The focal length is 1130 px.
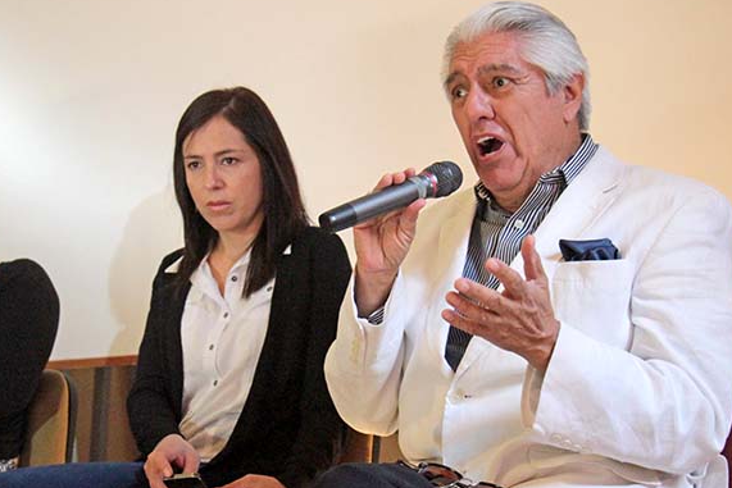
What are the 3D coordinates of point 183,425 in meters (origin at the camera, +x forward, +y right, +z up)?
(2.12, -0.34, -0.34)

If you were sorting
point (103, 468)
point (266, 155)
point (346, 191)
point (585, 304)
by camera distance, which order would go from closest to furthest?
point (585, 304), point (103, 468), point (266, 155), point (346, 191)

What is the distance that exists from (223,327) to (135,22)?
112 centimetres

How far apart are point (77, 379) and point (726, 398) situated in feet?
6.17

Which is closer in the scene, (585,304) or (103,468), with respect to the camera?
(585,304)

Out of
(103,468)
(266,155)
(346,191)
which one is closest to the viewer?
(103,468)

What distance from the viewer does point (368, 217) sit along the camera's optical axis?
1.51 meters

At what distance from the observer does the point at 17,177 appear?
3.00 meters

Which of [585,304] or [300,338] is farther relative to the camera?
[300,338]

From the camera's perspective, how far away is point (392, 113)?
260 centimetres

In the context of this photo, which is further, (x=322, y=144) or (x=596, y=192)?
(x=322, y=144)

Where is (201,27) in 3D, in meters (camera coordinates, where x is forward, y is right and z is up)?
(2.85, -0.41, 0.54)

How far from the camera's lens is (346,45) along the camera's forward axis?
2.67 metres

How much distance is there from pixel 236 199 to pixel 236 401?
0.39m

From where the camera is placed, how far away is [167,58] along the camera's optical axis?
288 centimetres

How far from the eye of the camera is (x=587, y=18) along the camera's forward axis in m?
2.41

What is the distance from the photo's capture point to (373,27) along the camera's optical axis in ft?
8.63

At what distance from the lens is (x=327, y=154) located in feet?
8.75

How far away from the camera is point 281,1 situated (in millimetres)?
2762

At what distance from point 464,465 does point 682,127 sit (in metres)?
1.02

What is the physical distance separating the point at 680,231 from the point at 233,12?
1564 mm

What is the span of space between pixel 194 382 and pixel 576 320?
0.85 m

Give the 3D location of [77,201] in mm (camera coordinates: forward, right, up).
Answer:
(2959, -757, 111)
